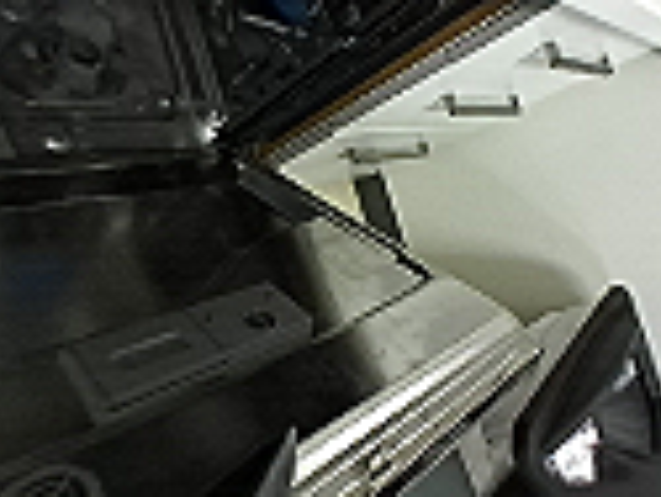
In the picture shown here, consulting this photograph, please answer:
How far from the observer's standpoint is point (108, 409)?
0.355 meters

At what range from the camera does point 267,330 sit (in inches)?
18.14

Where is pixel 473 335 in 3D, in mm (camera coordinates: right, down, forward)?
(151, 92, 496)

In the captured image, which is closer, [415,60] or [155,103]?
[415,60]

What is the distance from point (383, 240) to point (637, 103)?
632 mm

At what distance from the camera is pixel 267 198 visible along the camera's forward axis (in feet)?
2.698

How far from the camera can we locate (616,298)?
32.27 inches

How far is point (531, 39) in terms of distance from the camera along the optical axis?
0.614m

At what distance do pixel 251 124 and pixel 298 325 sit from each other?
0.530 metres

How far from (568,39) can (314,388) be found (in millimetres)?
597

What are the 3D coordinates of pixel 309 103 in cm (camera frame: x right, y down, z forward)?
(-3.4, -24.0, 79.7)

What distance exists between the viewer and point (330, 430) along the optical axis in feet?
1.199

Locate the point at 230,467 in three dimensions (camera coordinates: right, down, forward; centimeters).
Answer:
(-6.5, 14.3, 31.9)

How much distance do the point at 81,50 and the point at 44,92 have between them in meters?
0.110

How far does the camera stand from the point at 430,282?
579mm

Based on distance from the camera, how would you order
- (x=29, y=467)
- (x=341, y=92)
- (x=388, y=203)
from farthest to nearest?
(x=388, y=203), (x=341, y=92), (x=29, y=467)

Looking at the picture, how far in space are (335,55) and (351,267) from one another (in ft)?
1.052

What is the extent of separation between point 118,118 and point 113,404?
2.125 feet

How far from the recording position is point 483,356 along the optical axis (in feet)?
1.580

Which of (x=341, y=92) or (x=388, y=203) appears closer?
(x=341, y=92)

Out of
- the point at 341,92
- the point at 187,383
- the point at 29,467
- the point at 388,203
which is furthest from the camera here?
the point at 388,203

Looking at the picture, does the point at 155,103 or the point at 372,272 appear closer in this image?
the point at 372,272

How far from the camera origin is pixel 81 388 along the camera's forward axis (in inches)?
14.57
